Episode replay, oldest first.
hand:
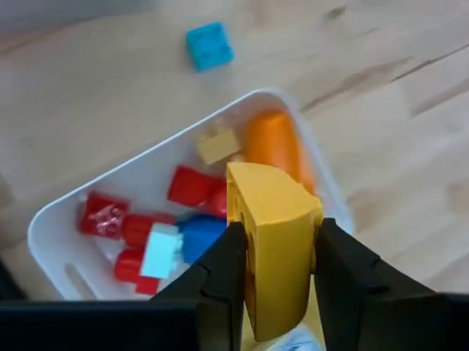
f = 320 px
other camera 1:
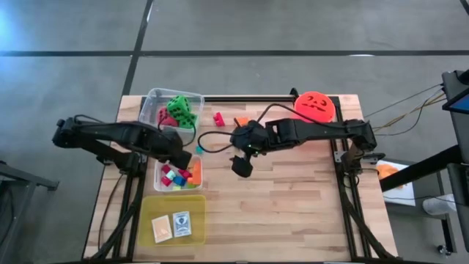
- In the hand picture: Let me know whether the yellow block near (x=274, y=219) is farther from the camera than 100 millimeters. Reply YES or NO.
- NO
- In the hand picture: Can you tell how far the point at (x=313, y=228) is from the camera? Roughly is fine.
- Approximately 90 millimeters
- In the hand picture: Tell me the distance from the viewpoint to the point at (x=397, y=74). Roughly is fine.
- Approximately 320 millimeters
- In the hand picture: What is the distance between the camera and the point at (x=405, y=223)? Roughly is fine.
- Approximately 340 millimeters
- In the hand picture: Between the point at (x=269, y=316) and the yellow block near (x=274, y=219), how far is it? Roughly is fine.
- Approximately 28 millimeters
